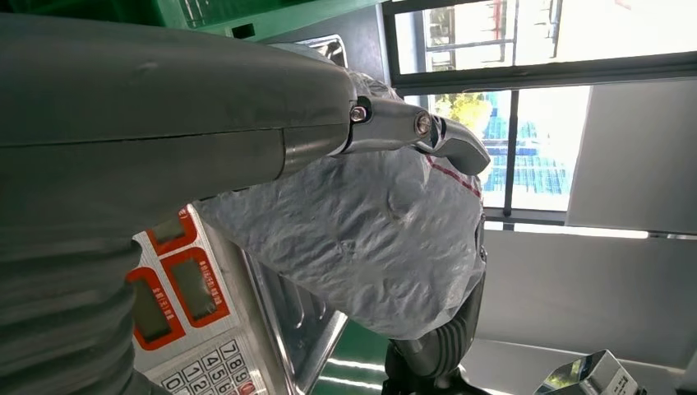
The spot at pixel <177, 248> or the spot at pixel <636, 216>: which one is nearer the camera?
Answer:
The spot at pixel <177, 248>.
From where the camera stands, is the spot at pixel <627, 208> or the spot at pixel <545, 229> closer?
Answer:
The spot at pixel <627, 208>.
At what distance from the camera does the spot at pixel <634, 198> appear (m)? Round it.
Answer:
Around 2.6 m.
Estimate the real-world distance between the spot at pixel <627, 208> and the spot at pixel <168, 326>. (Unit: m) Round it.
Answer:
Around 3.2 m.
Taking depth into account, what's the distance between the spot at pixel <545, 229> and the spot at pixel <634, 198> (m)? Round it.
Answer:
Around 0.7 m.
